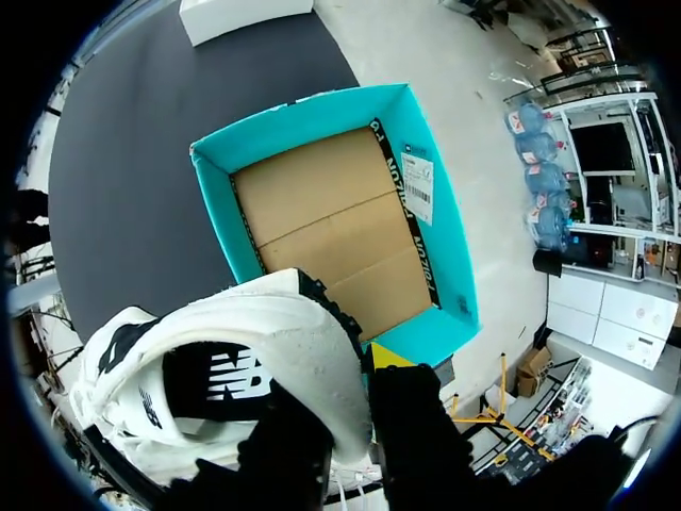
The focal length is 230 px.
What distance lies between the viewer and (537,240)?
5.245 feet

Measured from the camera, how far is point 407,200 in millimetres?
378

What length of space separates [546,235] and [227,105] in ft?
7.537

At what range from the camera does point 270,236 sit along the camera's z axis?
34.9 centimetres

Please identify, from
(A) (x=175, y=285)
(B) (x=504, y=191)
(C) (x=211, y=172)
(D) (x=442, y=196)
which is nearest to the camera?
(C) (x=211, y=172)

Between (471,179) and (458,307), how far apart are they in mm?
1373

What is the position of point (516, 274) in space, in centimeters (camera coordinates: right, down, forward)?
(146.7, 11.1, 167.1)

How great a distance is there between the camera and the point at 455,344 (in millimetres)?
319

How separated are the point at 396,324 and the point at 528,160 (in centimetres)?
210.4

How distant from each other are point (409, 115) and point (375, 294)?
313 mm

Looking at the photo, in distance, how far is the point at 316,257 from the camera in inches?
14.90

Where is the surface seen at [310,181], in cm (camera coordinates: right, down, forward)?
(-7.8, -13.6, 35.5)

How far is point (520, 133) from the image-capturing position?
53.96 inches

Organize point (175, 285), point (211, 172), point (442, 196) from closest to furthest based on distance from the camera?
1. point (211, 172)
2. point (442, 196)
3. point (175, 285)

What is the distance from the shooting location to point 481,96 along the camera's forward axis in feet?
4.303

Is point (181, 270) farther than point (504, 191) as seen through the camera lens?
No

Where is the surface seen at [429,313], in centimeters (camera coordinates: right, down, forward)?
(14.9, 10.6, 43.4)

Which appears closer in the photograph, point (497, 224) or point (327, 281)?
point (327, 281)

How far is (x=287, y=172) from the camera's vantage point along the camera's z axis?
13.45 inches

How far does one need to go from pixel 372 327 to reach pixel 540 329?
9.519ft

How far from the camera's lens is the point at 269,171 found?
0.332 metres

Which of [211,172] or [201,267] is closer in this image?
[211,172]

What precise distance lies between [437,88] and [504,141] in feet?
2.539
